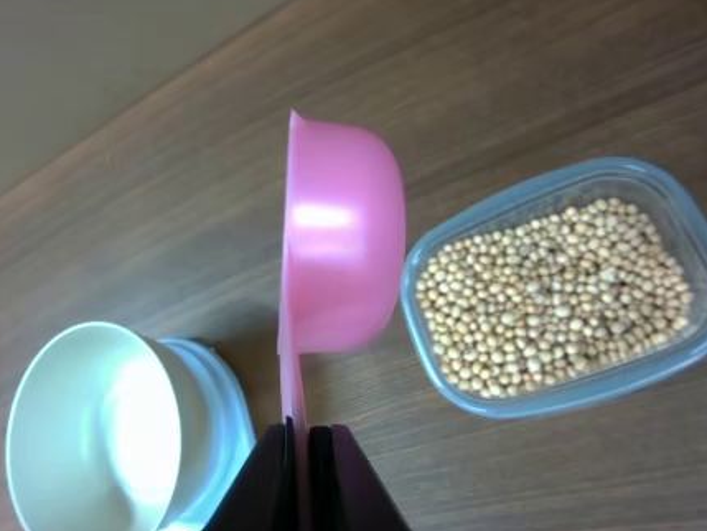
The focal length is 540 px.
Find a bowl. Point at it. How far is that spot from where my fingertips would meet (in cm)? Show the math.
Where the fingertips would meet: at (308, 451), depth: about 9.5 cm
Bowl: at (620, 178), depth: about 28.9 cm
Forward = object depth - fingertip depth = 28.9 - 9.5 = 19.4 cm
Right of the fingertips: about 17.0 cm
Down from the fingertips: about -7.6 cm
Distance = sqrt(forward^2 + right^2 + down^2) = sqrt(19.4^2 + 17.0^2 + (-7.6)^2) = 26.9 cm
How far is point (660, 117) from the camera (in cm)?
34.6
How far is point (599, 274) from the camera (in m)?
0.31
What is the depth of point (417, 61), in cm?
43.3
